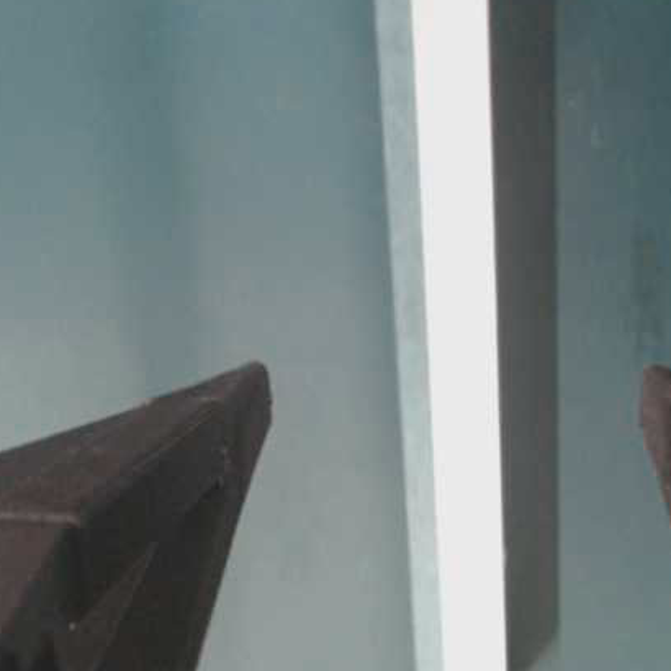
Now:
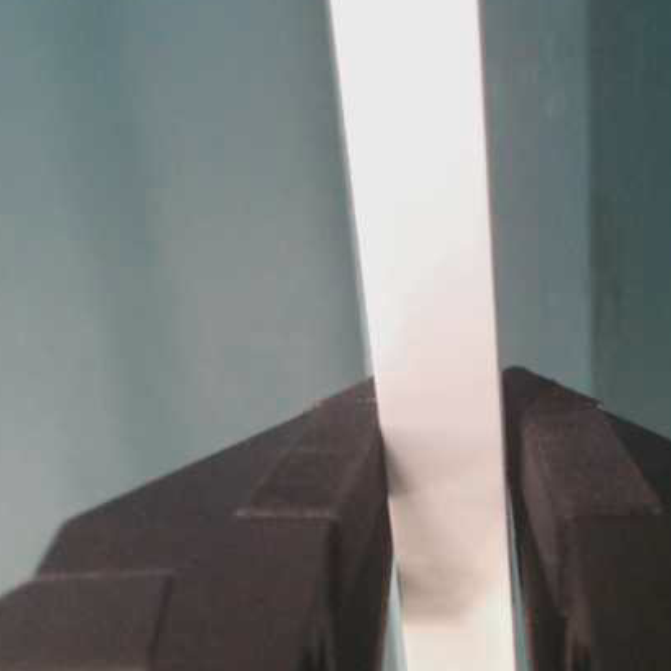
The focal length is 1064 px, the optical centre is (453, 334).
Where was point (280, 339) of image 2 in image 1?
[307, 350]
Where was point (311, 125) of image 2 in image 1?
[349, 127]
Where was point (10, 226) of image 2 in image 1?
[32, 226]
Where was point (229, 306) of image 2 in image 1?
[256, 315]
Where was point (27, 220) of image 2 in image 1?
[50, 220]
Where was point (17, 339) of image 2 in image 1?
[32, 345]
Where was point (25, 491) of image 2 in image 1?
hidden
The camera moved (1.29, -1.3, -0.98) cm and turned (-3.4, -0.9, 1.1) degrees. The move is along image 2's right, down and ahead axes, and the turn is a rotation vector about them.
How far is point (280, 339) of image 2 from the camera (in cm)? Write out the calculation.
Same point in image 1: (307, 350)
Lens distortion: small
Corrected for the turn = (307, 350) rotated by (3.4, 0.9, -1.1) degrees = (324, 290)
Parallax in y = 290 − 339 = -49 px
Pixels from centre = 290 − 334 = -44 px
Depth = (focal length × move down − pixels from centre × move ahead) ÷ parallax = (1064 × (-1.3) − (-44) × (-0.98)) ÷ (-49) = (-1383.2 − 43.12) ÷ (-49) = -1426.32 ÷ (-49) = 29.1 cm
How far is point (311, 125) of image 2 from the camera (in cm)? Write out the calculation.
Same point in image 1: (349, 127)
Lens distortion: small
Corrected for the turn = (349, 127) rotated by (3.4, 0.9, -1.1) degrees = (360, 63)
Parallax in y = 63 − 125 = -62 px
Pixels from centre = 63 − 334 = -271 px
Depth = (focal length × move down − pixels from centre × move ahead) ÷ parallax = (1064 × (-1.3) − (-271) × (-0.98)) ÷ (-62) = (-1383.2 − 265.58) ÷ (-62) = -1648.78 ÷ (-62) = 26.6 cm
